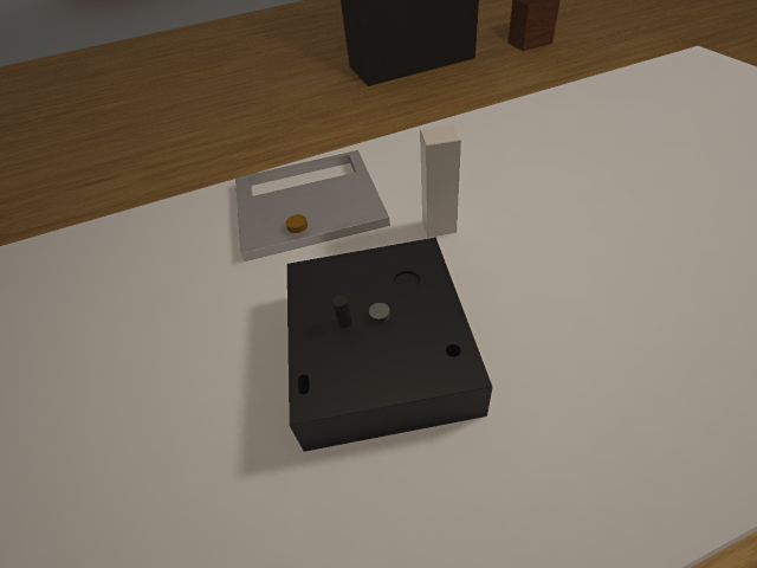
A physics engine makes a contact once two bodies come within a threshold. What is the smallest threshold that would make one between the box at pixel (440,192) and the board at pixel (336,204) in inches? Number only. 1.5
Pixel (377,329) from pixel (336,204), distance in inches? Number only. 9.2
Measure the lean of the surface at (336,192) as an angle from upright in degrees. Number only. 90
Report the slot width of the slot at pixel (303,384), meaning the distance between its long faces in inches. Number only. 0.3
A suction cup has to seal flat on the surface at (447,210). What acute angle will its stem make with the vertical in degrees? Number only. 90
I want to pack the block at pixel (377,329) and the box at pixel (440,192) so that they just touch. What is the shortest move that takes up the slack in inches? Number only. 2.1
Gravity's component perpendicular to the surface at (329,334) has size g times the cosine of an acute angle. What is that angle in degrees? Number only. 0
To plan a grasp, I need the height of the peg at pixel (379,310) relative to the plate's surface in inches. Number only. 0.3
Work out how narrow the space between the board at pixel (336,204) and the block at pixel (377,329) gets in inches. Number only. 2.9
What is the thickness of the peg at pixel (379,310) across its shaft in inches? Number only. 0.7
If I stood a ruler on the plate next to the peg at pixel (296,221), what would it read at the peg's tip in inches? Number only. 0.3
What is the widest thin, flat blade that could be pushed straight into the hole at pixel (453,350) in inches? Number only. 0.5
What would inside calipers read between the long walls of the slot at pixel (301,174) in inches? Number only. 1.9
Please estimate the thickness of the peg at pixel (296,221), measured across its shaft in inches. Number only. 1.0
